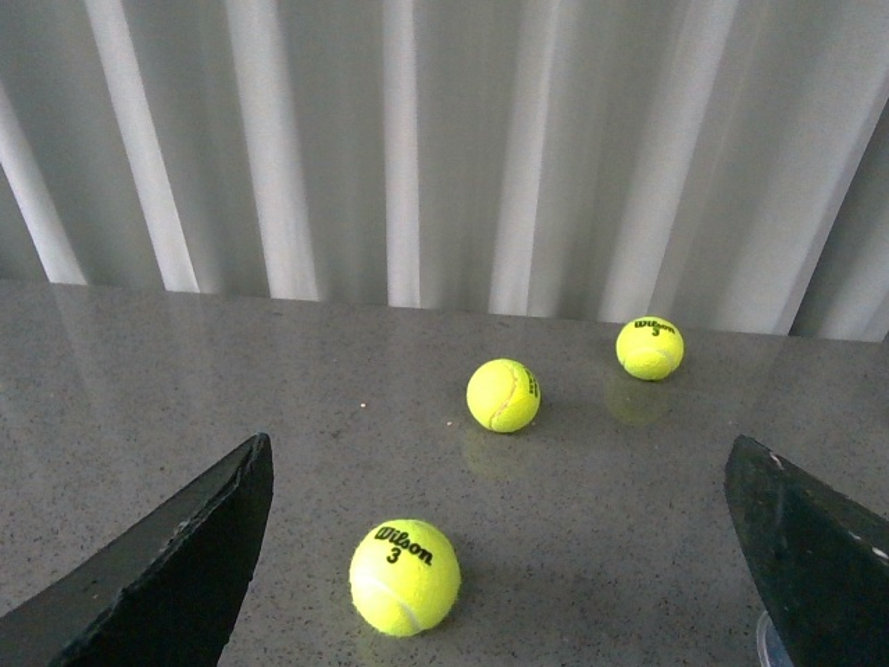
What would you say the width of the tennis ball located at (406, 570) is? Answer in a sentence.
The breadth of the tennis ball located at (406, 570) is about 6.6 centimetres.

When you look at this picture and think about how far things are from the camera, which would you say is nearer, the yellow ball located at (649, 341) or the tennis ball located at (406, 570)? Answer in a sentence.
Of the two, the yellow ball located at (649, 341) and the tennis ball located at (406, 570), the one nearest the camera is the tennis ball.

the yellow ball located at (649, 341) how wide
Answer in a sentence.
The estimated width of the yellow ball located at (649, 341) is 6.7 centimetres.

